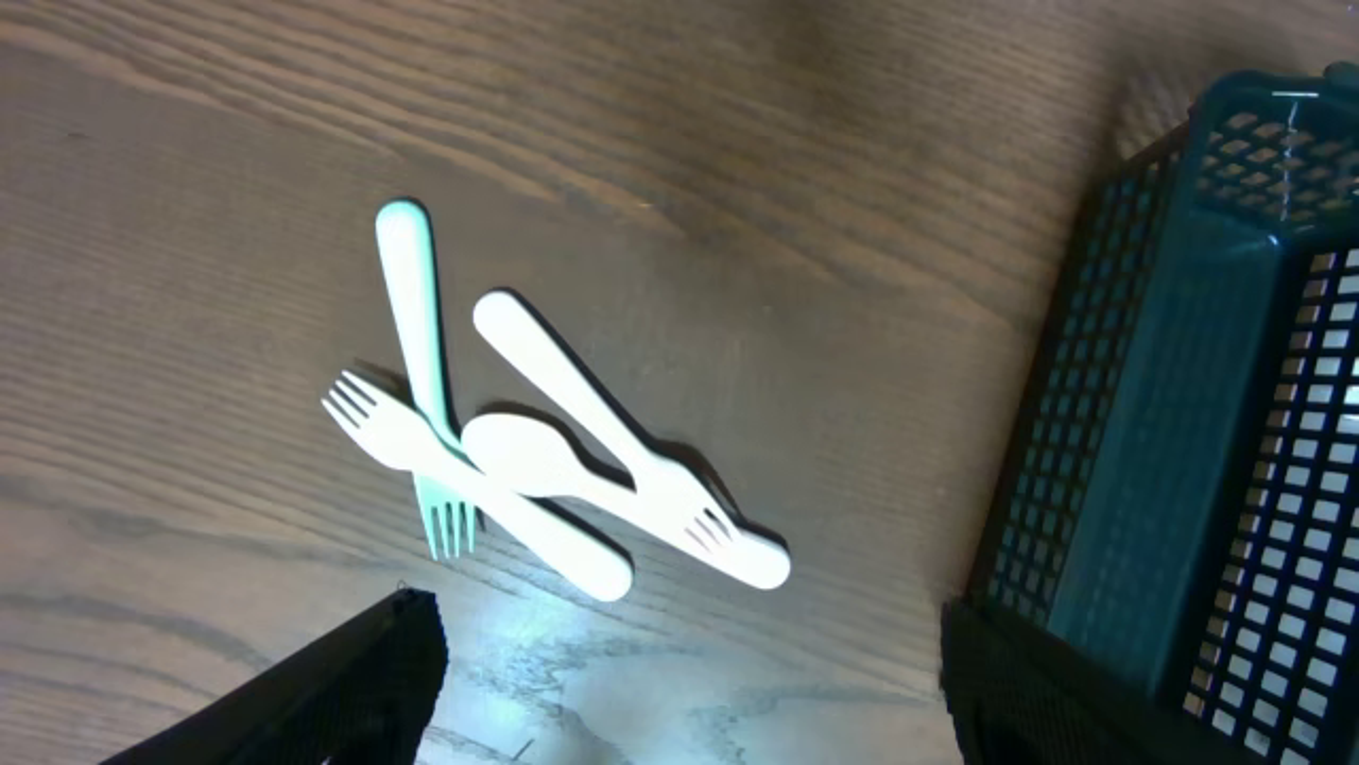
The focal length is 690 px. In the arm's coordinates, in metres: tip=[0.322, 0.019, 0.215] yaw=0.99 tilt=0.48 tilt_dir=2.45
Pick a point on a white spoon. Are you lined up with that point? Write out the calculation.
White spoon: at (517, 447)
Going straight down, the gripper lands at: (653, 467)
Error right in the image ≈ -0.061 m
Error up in the image ≈ 0.008 m
Image right, in the arm's axes = (cos(yaw), sin(yaw)) = (cos(0.99), sin(0.99)) = (0.549, 0.836)
Image up, in the arm's axes = (-sin(yaw), cos(yaw)) = (-0.836, 0.549)
Move = error right × image right + error up × image up = -0.061 × (0.549, 0.836) + 0.008 × (-0.836, 0.549) = (-0.040, -0.047) m
New position = tip + move = (0.322, 0.019) + (-0.040, -0.047) = (0.282, -0.028) m
Distance to move = √((-0.040)² + (-0.047)²) = 0.062 m
Lined up (within 0.02 m)? 0.062 ≥ 0.02, so no
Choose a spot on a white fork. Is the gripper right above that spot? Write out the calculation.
White fork: at (385, 426)
Going straight down, the gripper lands at: (653, 467)
Error right in the image ≈ -0.118 m
Error up in the image ≈ 0.017 m
Image right, in the arm's axes = (cos(yaw), sin(yaw)) = (cos(0.99), sin(0.99)) = (0.549, 0.836)
Image up, in the arm's axes = (-sin(yaw), cos(yaw)) = (-0.836, 0.549)
Move = error right × image right + error up × image up = -0.118 × (0.549, 0.836) + 0.017 × (-0.836, 0.549) = (-0.079, -0.089) m
New position = tip + move = (0.322, 0.019) + (-0.079, -0.089) = (0.243, -0.070) m
Distance to move = √((-0.079)² + (-0.089)²) = 0.119 m
Lined up (within 0.02 m)? 0.119 ≥ 0.02, so no
